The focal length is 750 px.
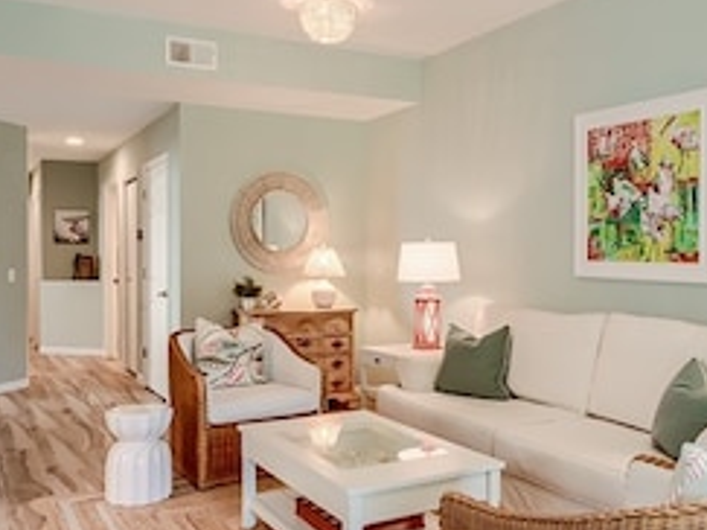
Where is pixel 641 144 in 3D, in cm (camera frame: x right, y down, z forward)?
(148, -62, 377)

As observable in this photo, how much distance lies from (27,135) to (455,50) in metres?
4.19

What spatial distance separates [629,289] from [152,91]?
3.32 m

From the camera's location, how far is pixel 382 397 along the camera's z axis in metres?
4.20

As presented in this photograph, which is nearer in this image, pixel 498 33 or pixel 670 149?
pixel 670 149

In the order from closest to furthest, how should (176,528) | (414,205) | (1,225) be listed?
(176,528), (414,205), (1,225)

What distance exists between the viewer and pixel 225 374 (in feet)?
13.9

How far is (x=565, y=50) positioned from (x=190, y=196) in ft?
9.32

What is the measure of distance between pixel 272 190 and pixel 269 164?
0.67 ft

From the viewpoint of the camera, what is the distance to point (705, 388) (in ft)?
9.32

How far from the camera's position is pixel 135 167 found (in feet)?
23.5

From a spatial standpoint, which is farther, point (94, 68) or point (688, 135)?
point (94, 68)

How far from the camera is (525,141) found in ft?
15.1

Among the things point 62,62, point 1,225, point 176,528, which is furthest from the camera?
point 1,225

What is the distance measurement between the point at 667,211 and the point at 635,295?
486 mm

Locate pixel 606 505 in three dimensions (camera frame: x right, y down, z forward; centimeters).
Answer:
(96, 90, 281)

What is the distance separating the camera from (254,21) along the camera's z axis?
461 centimetres

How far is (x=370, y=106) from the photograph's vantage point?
18.6 feet

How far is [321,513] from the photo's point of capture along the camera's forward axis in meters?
3.13

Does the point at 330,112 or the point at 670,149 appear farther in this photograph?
the point at 330,112

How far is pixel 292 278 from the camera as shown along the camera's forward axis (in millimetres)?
5995

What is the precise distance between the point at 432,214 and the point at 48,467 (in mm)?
2993

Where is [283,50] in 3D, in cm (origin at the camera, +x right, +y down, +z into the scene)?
(-45, -143, 502)
